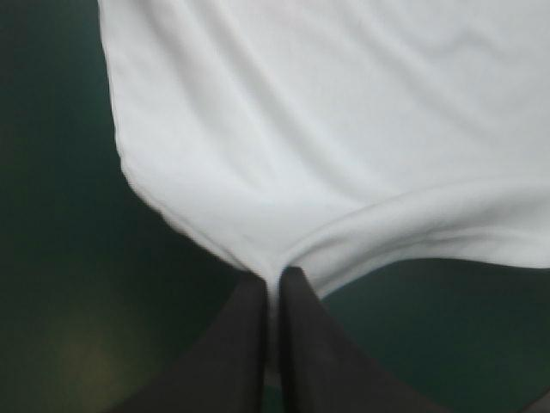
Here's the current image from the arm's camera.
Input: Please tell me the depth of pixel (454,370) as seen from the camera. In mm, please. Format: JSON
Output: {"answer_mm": 297}
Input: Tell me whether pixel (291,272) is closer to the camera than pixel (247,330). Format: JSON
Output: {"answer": false}
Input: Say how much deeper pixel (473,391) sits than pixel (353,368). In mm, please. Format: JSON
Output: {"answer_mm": 226}
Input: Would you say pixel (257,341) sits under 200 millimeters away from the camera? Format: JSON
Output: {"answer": true}
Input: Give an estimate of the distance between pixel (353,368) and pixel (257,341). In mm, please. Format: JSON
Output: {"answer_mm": 20}
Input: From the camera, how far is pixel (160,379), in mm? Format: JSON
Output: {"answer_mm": 66}
